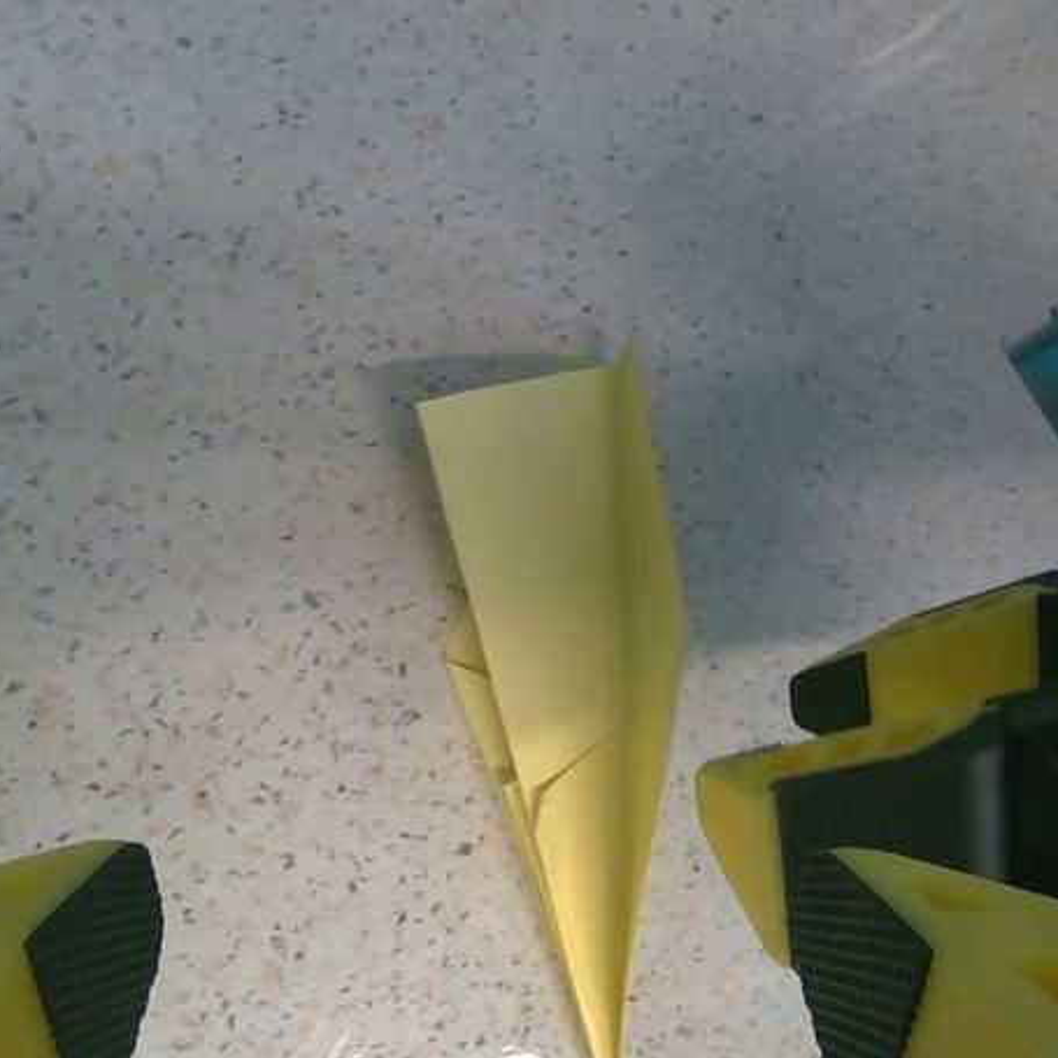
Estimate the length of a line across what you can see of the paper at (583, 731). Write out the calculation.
True size ≈ 16.7 cm
Edge pixels: (523, 382), (627, 982)
Apparent size = √((627 − 523)² + (982 − 382)²) = 609 px
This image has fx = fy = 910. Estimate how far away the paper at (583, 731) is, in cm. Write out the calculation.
Distance = focal length × true size / apparent size = 910 × 16.7 / 609 = 25.0 cm
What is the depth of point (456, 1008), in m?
0.223
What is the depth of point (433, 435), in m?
0.242
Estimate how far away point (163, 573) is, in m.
0.205
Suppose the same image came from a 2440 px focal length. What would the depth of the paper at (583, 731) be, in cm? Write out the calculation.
Distance = focal length × true size / apparent size = 2440 × 16.7 / 609 = 66.9 cm
